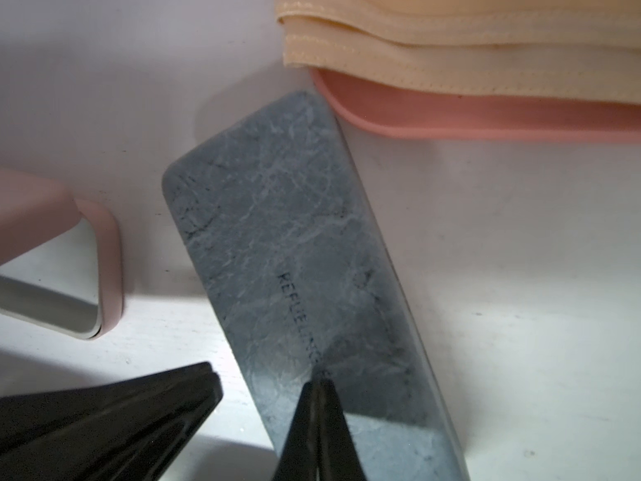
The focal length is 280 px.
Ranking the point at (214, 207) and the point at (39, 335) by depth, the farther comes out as the point at (39, 335).
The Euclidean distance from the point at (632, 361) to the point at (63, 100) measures 27 centimeters.
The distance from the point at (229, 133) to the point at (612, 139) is 12 centimeters.
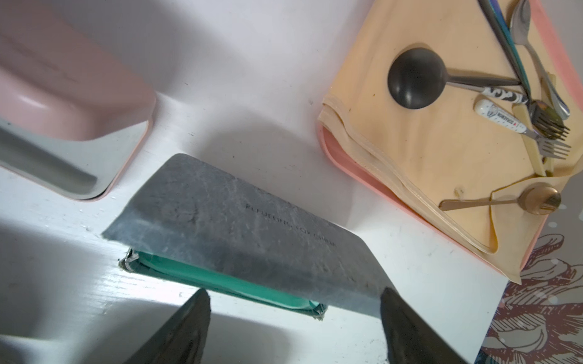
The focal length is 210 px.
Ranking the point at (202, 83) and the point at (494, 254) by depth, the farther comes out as the point at (494, 254).
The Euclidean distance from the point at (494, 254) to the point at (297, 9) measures 37 centimeters.
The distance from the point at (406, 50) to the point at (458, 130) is 11 centimeters.
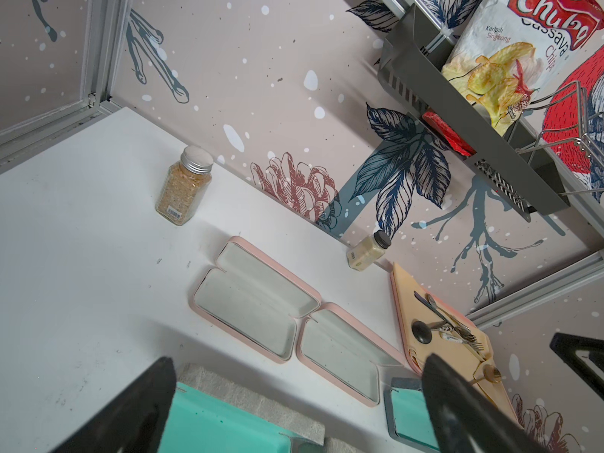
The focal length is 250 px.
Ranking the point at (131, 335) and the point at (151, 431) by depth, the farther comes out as the point at (131, 335).
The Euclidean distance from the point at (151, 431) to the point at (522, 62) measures 52 centimeters.
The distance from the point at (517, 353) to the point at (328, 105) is 85 centimeters.
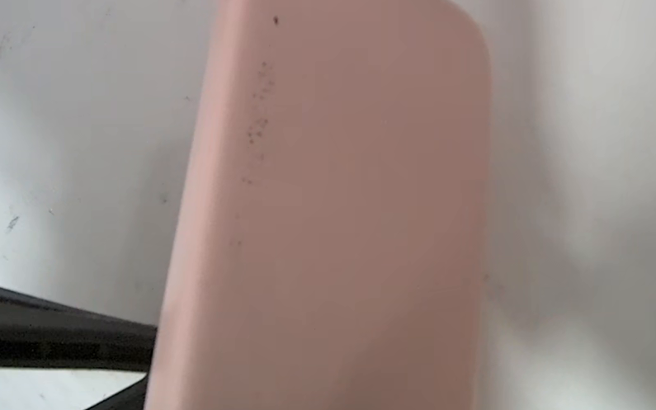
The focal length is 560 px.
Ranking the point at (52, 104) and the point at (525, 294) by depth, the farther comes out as the point at (52, 104).
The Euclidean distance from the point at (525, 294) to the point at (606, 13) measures 7 centimeters.
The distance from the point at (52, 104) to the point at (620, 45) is 20 centimeters.
